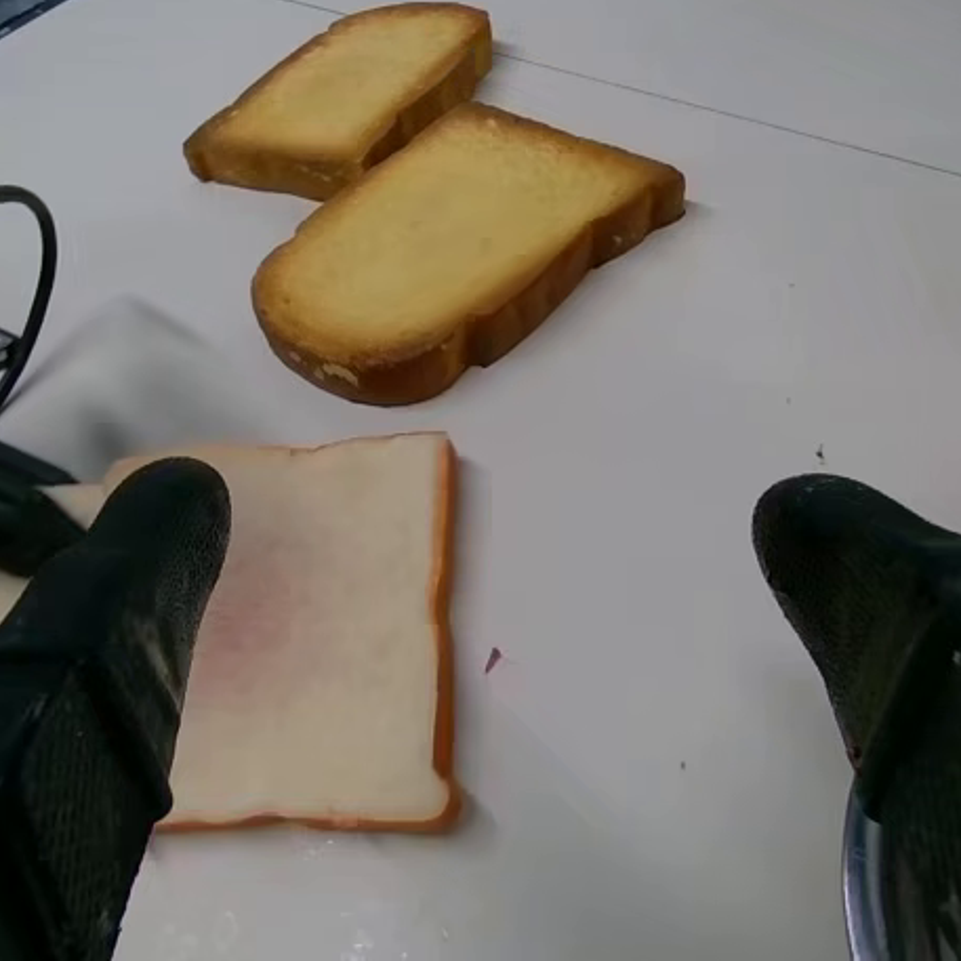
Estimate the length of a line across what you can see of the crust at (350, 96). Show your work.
Physical span ≈ 14.3 cm
Edges: (229, 183), (474, 9)
Span in the image = √((474 − 229)² + (183 − 9)²) = 301 px
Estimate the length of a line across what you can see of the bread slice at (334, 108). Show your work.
Physical span ≈ 14.3 cm
Edges: (232, 182), (474, 8)
Span in the image = √((474 − 232)² + (182 − 8)²) = 298 px
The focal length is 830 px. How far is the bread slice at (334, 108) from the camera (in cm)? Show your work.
Distance from the camera = focal length × physical span ÷ span in the image = 830 × 14.3 ÷ 298 = 39.8 cm
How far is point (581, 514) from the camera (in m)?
0.23
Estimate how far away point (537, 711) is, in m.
0.20
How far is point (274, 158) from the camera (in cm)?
35.3
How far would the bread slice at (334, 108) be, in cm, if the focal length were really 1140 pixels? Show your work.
Distance from the camera = focal length × physical span ÷ span in the image = 1140 × 14.3 ÷ 298 = 54.7 cm
